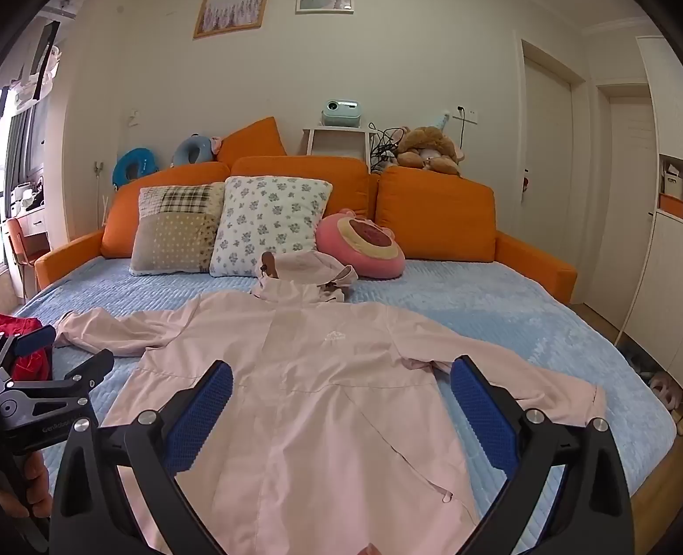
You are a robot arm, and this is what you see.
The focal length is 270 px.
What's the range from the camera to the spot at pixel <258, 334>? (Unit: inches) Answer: 21.0 inches, roughly.
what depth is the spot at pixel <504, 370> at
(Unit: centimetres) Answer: About 40.7 centimetres.
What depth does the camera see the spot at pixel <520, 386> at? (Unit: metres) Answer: 0.372 metres, roughly.
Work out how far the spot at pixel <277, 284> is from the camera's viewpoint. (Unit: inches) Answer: The spot at pixel <277, 284> sits about 26.8 inches away.
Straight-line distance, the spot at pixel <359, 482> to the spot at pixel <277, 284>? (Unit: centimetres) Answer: About 51.5 centimetres apart.
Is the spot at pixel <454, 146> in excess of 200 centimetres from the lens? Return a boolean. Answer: False
